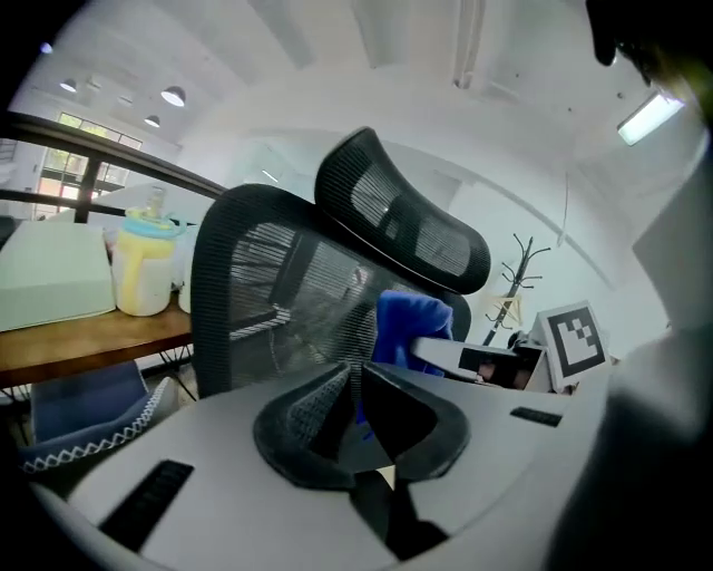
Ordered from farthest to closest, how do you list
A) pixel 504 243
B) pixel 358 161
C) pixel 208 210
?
1. pixel 504 243
2. pixel 358 161
3. pixel 208 210

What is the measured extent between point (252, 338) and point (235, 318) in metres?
0.033

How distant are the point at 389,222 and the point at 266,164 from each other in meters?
4.031

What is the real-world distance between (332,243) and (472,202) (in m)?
1.648

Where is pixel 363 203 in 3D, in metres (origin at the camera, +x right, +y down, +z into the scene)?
(0.011, -0.099, 0.199)

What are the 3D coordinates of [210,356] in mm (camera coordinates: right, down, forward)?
(-160, 81, 142)

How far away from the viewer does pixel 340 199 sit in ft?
0.582

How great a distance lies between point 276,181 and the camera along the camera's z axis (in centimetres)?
321.6

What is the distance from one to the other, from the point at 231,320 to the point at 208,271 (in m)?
0.059

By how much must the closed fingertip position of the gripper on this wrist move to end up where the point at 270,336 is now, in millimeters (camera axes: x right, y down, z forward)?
(-115, 14, 83)

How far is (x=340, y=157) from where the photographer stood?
0.486 ft

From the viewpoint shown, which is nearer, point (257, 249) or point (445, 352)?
point (445, 352)

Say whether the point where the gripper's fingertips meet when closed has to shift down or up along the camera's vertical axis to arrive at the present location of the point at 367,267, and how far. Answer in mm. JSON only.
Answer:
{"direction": "up", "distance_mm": 76}

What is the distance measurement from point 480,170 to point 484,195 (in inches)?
9.55

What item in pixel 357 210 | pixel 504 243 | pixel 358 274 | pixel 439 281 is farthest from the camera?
pixel 504 243

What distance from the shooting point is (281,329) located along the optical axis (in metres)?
0.200

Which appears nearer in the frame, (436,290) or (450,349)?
(450,349)

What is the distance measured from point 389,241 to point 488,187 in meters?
1.740

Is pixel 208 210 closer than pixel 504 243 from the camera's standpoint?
Yes

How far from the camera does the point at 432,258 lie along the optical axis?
28.4cm

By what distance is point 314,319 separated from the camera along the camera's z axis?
0.221m

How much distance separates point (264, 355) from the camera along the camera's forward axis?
0.191 meters

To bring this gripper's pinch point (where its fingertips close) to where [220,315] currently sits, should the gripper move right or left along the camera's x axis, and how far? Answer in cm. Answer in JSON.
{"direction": "left", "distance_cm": 15.3}

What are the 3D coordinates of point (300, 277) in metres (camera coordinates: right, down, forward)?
(-0.069, -0.007, 0.205)

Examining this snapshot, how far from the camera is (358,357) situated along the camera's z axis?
0.260 meters

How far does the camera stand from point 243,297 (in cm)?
16.9

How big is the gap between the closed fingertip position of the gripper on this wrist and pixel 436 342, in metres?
0.086
